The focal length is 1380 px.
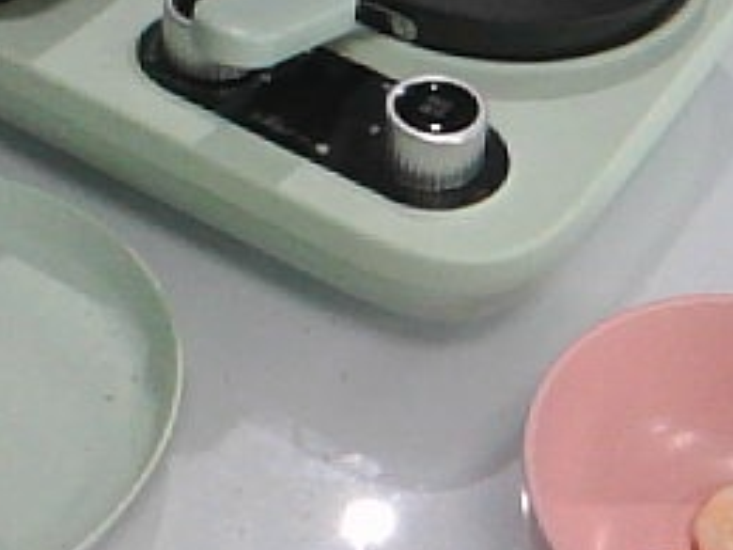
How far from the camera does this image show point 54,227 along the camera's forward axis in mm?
474

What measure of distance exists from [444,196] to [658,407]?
0.301 feet

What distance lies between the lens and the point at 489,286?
42.9 cm

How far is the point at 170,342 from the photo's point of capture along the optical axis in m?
0.436

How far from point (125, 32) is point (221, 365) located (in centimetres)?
12.0

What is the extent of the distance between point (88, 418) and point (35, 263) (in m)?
0.070

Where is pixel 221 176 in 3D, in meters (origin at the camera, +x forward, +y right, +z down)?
(0.442, -0.046, -0.031)

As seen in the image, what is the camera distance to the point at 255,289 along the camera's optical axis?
0.484 metres

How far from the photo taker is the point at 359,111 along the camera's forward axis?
45.9 centimetres

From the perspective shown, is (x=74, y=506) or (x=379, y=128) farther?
(x=379, y=128)

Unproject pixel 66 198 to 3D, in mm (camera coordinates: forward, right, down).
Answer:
(509, -110, -28)

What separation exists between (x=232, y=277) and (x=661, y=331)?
6.02 inches

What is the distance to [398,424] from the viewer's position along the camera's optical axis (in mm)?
450

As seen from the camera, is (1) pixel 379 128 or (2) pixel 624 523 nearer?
(2) pixel 624 523

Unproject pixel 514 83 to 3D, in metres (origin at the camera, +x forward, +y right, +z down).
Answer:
(0.477, 0.049, -0.064)

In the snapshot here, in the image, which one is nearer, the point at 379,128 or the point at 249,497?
the point at 249,497

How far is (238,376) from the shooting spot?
45.7 centimetres

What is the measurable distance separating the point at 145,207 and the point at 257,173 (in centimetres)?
8.3

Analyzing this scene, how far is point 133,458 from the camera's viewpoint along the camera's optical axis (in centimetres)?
42.0

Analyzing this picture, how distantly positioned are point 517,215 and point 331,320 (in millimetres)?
80

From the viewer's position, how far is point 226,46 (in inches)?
16.32
